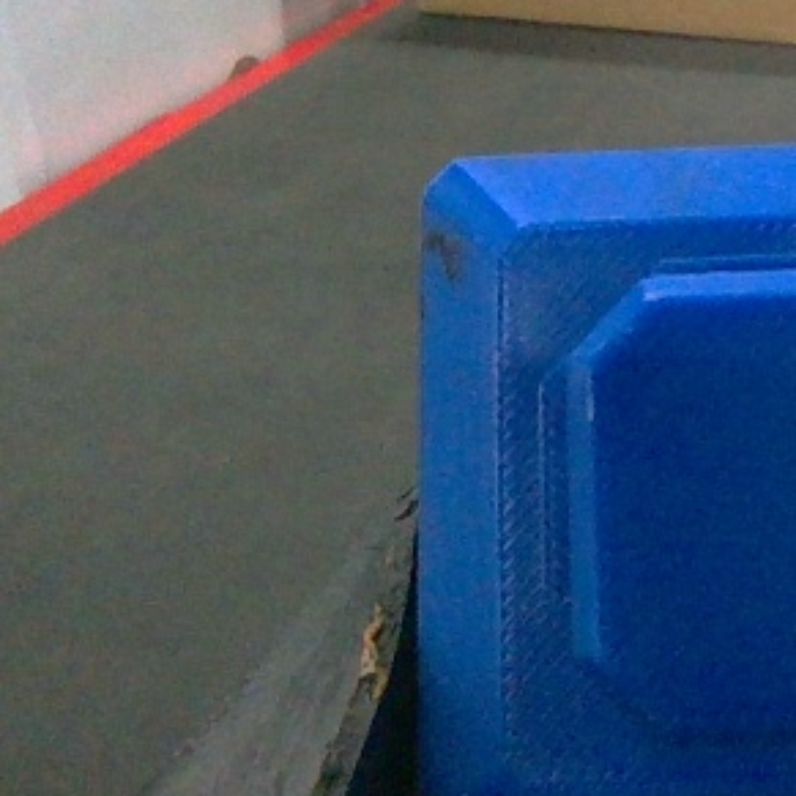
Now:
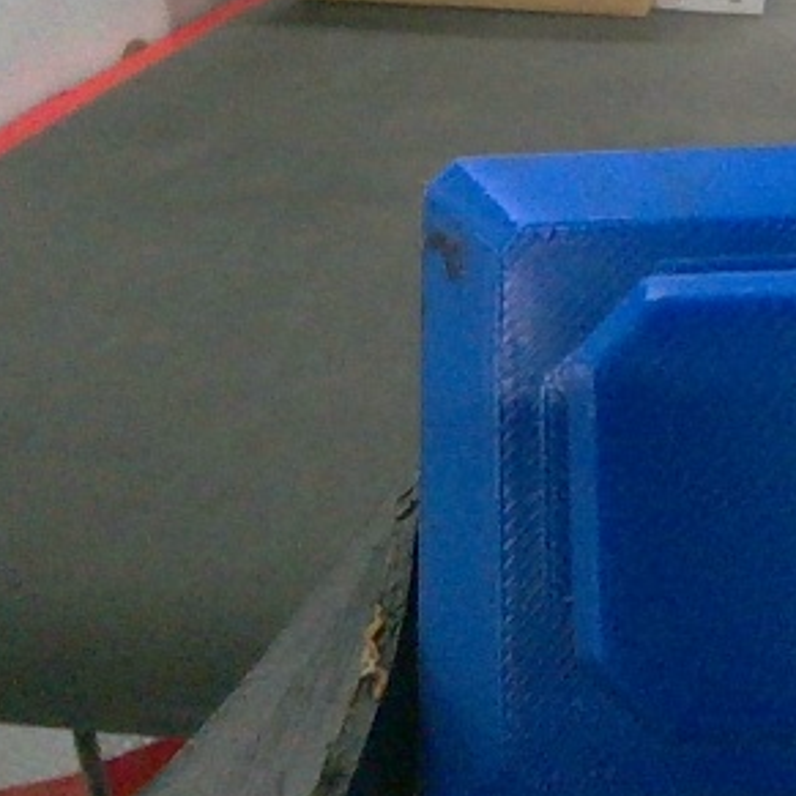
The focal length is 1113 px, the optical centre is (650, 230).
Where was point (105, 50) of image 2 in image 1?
[212, 69]
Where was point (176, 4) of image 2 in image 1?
[291, 18]
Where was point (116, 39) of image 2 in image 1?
[224, 57]
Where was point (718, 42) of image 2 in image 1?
out of view
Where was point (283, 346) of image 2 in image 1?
[370, 475]
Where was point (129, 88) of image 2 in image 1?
[234, 115]
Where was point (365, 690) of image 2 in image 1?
on the gripper
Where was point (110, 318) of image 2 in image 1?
[174, 421]
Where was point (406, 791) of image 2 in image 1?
on the gripper
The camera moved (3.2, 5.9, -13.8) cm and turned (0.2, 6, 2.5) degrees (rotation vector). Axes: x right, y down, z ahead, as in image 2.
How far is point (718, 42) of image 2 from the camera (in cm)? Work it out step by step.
In image 1: out of view, so can't triangulate
Depth by eye: about 128.5 cm
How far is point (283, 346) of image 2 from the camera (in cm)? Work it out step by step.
In image 1: (370, 475)
Lens distortion: small
Corrected for the turn = (370, 475) rotated by (-0.2, -6, -2.5) degrees = (254, 502)
Shift in y = 502 - 346 = 156 px
Pixels from centre = 502 - 230 = 272 px
Depth = (focal length * move down - pixels from centre * move ahead) / shift = (1113 * 5.9 - 272 * (-13.8)) / 156 = (6566.7 - (-3753.6)) / 156 = 10320.3 / 156 = 66.2 cm
